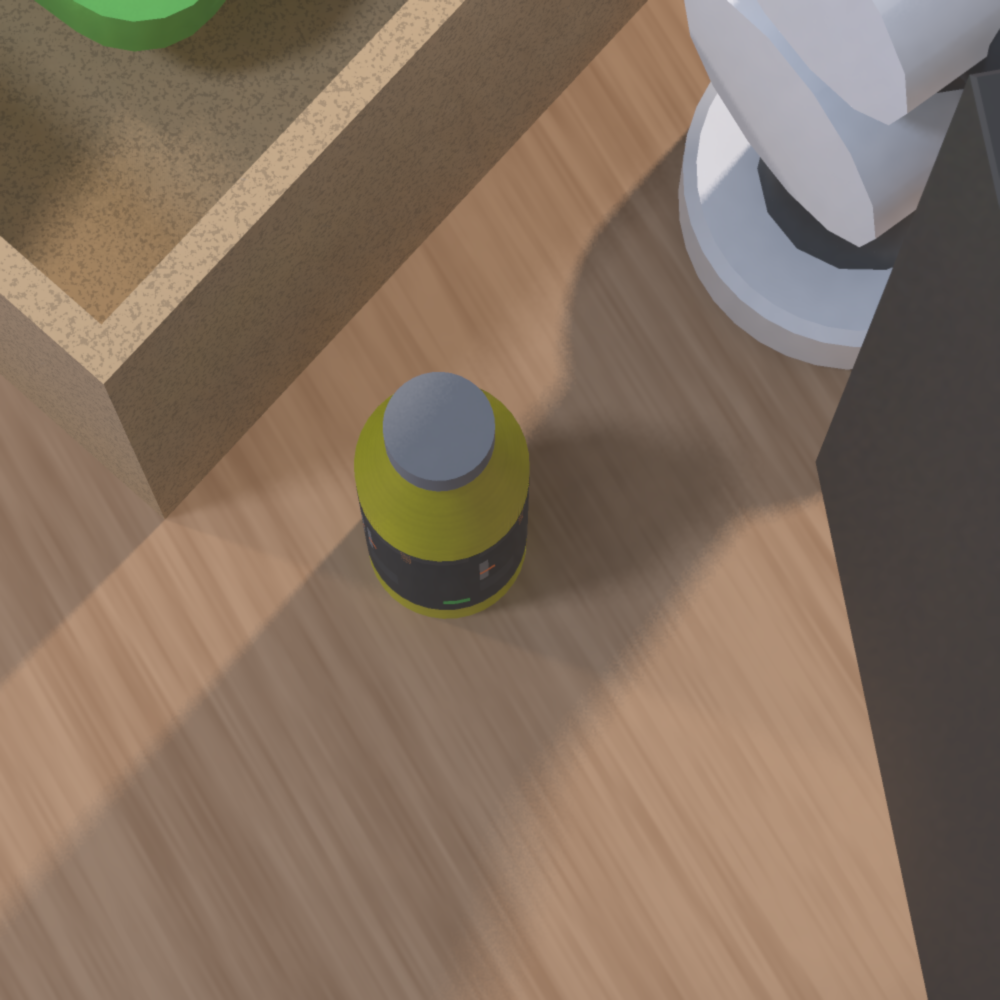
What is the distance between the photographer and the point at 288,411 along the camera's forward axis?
3.526ft

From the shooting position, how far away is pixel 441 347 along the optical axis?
3.541ft

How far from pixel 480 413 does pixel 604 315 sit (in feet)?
0.558

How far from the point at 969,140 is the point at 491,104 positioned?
0.400m

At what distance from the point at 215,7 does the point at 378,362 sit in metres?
0.123

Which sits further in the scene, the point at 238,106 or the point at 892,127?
the point at 238,106

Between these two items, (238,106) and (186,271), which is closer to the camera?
(186,271)

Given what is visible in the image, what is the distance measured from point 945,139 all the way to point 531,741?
41.7cm

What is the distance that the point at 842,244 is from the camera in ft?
3.364

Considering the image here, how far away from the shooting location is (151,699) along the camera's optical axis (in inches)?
41.54

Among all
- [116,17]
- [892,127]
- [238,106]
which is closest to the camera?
[892,127]

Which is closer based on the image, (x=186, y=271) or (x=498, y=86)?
(x=186, y=271)

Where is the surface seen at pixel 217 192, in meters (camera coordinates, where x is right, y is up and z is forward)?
(-0.089, 0.097, 1.087)

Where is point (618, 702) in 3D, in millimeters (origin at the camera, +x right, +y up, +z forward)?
(36, -62, 1055)

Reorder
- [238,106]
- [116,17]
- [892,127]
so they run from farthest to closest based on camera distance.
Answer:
[238,106]
[116,17]
[892,127]

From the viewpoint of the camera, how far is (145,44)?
1.034 meters

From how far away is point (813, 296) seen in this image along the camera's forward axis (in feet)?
3.433

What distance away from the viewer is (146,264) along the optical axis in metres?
1.082

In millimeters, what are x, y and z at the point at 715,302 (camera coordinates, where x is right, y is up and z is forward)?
(68, 62, 1078)

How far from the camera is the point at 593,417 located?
1.074 meters

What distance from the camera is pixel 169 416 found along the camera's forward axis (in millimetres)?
981

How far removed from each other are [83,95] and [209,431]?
0.132m

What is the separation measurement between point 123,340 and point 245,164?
0.646 ft
